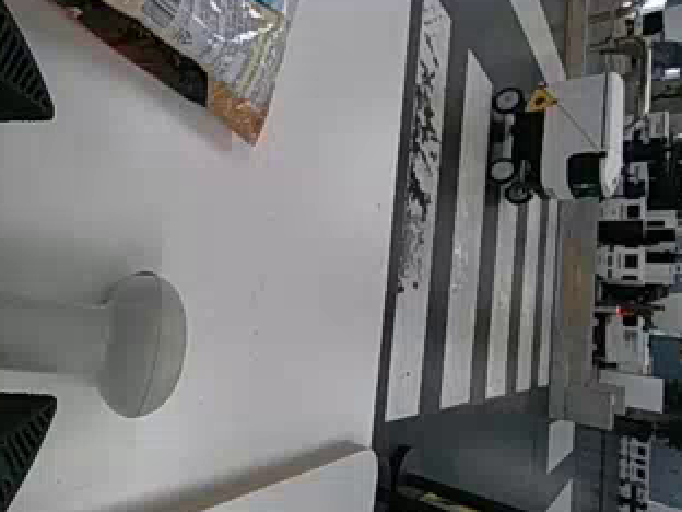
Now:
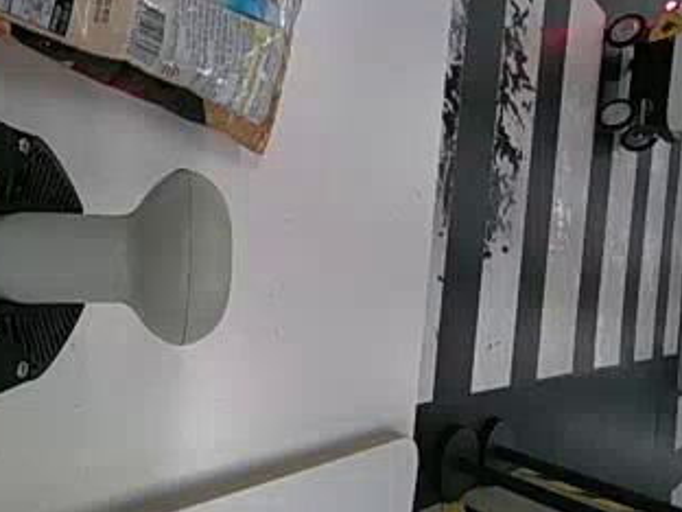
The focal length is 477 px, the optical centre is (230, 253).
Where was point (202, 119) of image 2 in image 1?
[204, 98]
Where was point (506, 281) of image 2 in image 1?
[416, 316]
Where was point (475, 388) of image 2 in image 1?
[389, 417]
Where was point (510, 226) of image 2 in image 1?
[419, 263]
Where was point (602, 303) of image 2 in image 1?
[492, 338]
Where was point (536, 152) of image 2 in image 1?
[441, 198]
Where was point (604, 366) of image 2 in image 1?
[493, 396]
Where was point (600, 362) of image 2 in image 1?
[490, 392]
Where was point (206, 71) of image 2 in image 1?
[216, 44]
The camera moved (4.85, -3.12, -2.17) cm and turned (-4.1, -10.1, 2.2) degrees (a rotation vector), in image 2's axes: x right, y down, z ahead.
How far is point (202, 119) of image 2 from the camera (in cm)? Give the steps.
In image 1: (204, 98)
Lens distortion: small
With the camera's turn undone = (204, 98) rotated by (4.1, 10.1, -2.2) degrees = (282, 58)
Parallax in x = 282 - 202 = 80 px
Pixels from centre = 282 - 230 = 52 px
Depth = (focal length * move right - pixels from centre * move ahead) / parallax = (477 * 4.85 - 52 * (-2.17)) / 80 = (2313.45 - (-112.84)) / 80 = 2426.29 / 80 = 30.3 cm
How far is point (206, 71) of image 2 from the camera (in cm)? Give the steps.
In image 1: (216, 44)
Lens distortion: small
With the camera's turn undone = (216, 44) rotated by (4.1, 10.1, -2.2) degrees = (293, -1)
Parallax in x = 293 - 206 = 87 px
Pixels from centre = 293 - 230 = 63 px
Depth = (focal length * move right - pixels from centre * move ahead) / parallax = (477 * 4.85 - 63 * (-2.17)) / 87 = (2313.45 - (-136.71)) / 87 = 2450.16 / 87 = 28.2 cm
